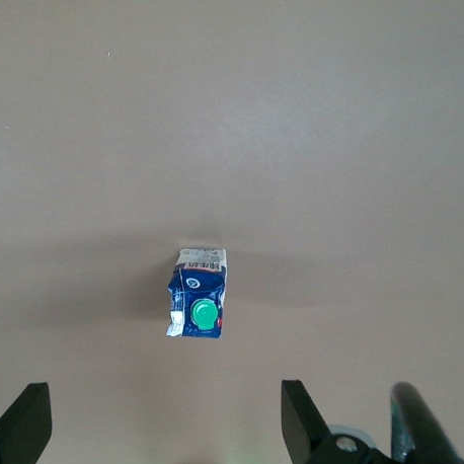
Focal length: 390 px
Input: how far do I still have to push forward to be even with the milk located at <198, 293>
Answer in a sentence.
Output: Measured along the approach axis, the fingertips are short of the milk located at <198, 293> by 0.309 m.
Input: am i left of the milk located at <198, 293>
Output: yes
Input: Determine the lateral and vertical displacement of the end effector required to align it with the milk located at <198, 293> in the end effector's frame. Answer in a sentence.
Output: In the end effector's frame, pointing the fingers straight at the milk located at <198, 293> calls for a shift of 0.021 m right and 0.035 m down.
